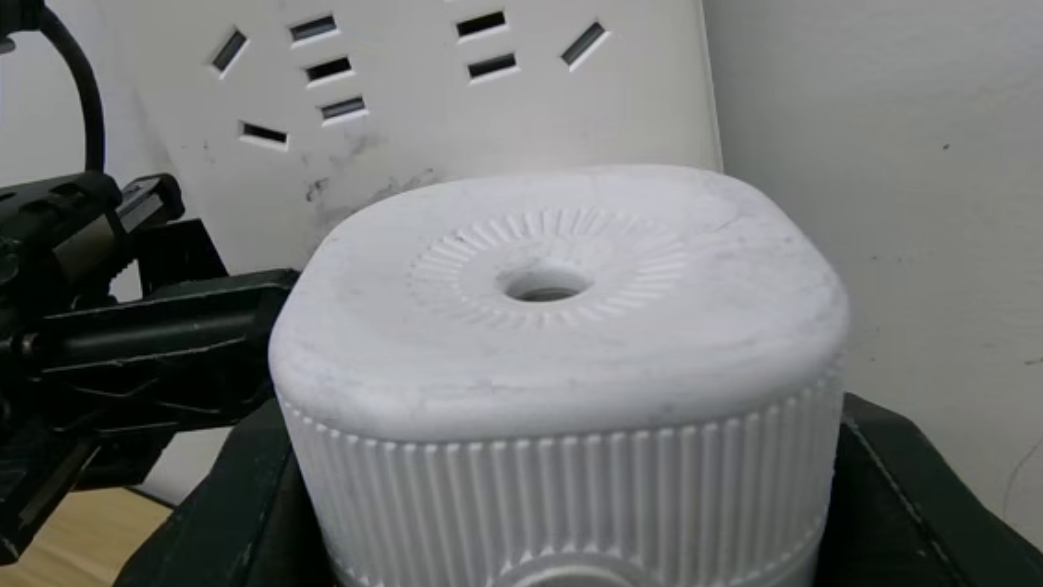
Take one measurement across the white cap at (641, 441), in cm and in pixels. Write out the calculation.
Real size ~ 5.0 cm
Endpoints: (295, 452), (835, 435)
Size in pixels = sqrt((835 - 295)**2 + (452 - 435)**2) = 540 px
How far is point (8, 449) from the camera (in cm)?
12.5
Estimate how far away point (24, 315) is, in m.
0.121
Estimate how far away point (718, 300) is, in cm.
6.5
